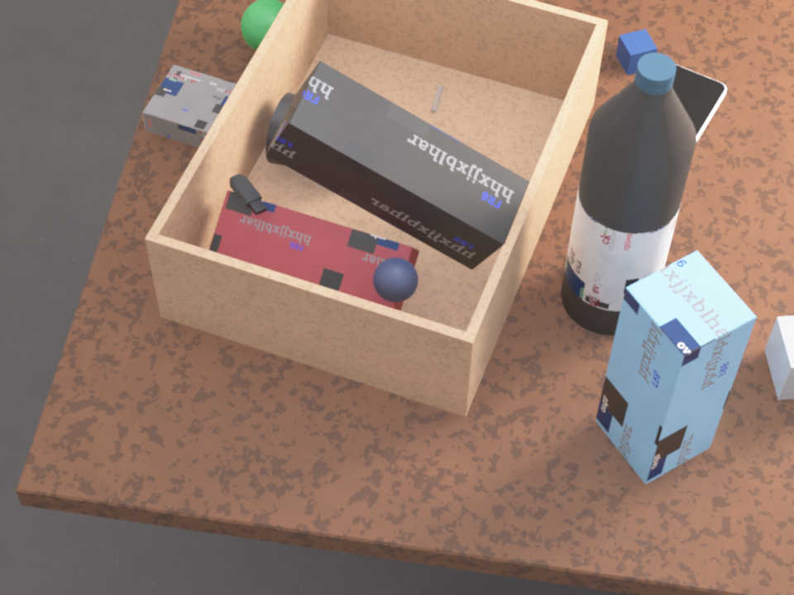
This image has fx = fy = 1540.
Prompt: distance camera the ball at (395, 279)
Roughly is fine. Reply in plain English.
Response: The image puts the ball at (395, 279) at a depth of 4 ft.

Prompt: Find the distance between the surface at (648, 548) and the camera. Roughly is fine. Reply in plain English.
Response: The estimated depth of the surface at (648, 548) from the camera is 4 ft.

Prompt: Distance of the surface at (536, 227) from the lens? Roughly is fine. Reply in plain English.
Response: Looking through the camera, the surface at (536, 227) is about 5 ft away.

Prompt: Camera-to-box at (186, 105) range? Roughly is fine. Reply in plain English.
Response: The image puts the box at (186, 105) at a depth of 5 ft.

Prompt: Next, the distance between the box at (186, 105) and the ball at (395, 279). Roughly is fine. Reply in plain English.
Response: The 3D distance between the box at (186, 105) and the ball at (395, 279) comes to 1 ft.

